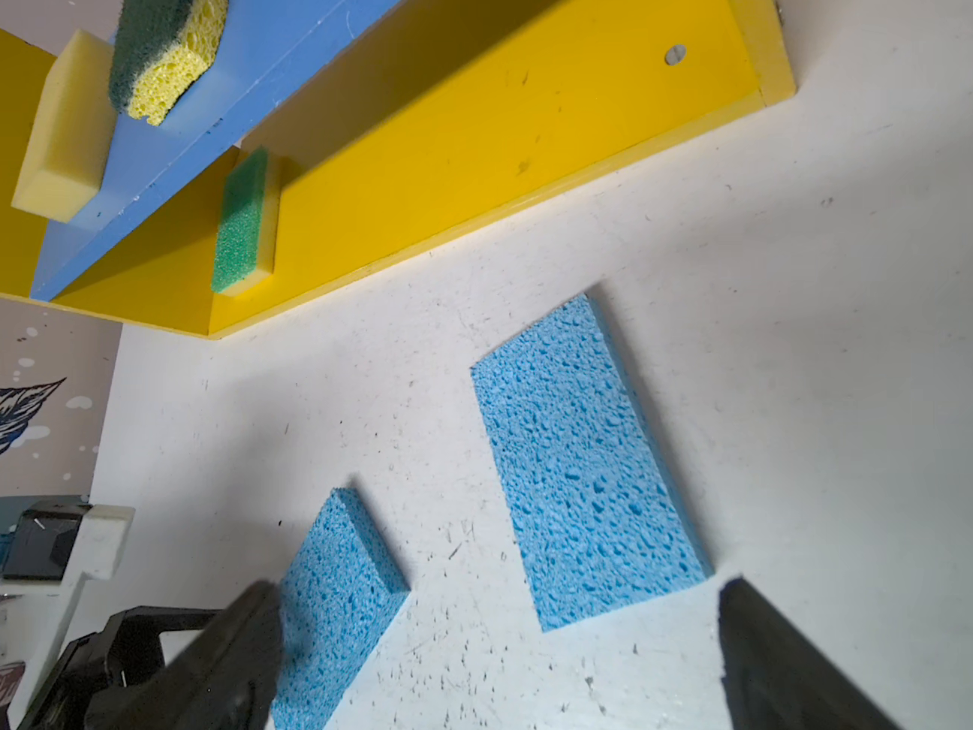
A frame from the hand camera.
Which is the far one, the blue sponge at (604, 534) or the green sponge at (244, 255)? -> The green sponge is further away.
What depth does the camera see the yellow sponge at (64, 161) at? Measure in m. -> 0.304 metres, roughly.
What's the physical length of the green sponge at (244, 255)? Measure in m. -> 0.120 metres or so.
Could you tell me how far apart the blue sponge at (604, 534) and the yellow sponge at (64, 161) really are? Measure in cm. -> roughly 36.2 centimetres
